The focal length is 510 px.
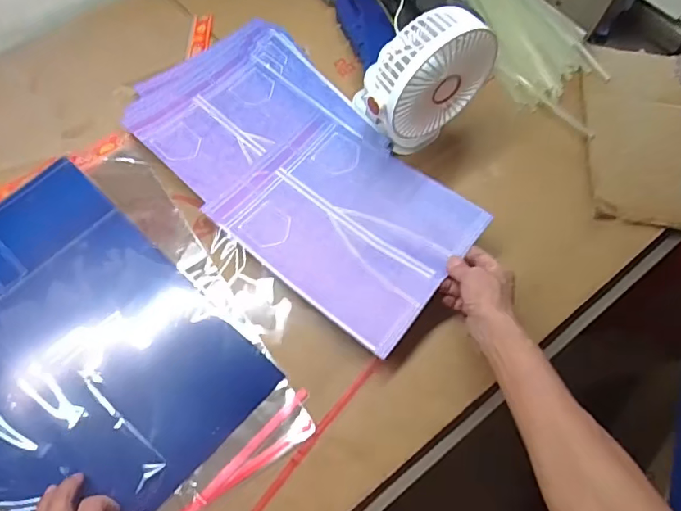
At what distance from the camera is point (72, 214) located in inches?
23.24

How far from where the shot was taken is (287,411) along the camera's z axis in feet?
1.78

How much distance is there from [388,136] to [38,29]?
0.57 meters

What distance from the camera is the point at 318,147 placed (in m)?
0.66

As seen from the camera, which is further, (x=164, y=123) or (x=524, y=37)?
(x=524, y=37)

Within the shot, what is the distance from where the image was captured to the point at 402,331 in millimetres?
554

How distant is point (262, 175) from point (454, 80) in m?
0.26

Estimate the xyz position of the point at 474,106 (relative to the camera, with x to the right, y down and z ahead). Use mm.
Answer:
(189, -211, 719)

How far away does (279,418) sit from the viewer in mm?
540

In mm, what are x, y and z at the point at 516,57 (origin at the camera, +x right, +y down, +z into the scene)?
(260, -292, 750)

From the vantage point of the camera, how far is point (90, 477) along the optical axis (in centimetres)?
51.8

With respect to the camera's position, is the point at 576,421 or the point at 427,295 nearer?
the point at 576,421

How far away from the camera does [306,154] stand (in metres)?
0.66

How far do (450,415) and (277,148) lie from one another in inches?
15.28

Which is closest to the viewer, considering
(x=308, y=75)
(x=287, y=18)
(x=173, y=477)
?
(x=173, y=477)

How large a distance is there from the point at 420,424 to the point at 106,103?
0.61 meters

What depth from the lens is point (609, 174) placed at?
68.4 cm

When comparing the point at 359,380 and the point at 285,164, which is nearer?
the point at 359,380

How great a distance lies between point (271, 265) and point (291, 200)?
8.8 cm

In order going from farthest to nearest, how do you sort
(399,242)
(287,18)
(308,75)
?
(287,18)
(308,75)
(399,242)

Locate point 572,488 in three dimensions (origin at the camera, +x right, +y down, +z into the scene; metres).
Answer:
(0.166, 0.167, 0.369)

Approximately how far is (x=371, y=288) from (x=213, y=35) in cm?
48.6

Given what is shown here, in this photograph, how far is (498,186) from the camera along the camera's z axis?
67.3 cm
